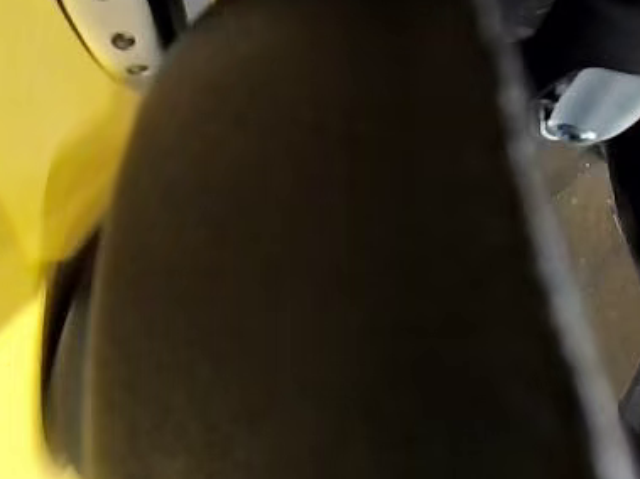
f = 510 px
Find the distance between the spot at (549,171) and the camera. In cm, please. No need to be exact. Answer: 9
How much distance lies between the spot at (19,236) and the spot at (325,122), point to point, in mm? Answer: 126
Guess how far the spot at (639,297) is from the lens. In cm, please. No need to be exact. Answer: 9
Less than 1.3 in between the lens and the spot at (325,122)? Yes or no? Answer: No.
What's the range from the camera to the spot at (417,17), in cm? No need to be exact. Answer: 6
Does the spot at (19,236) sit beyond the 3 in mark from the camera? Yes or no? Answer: Yes.
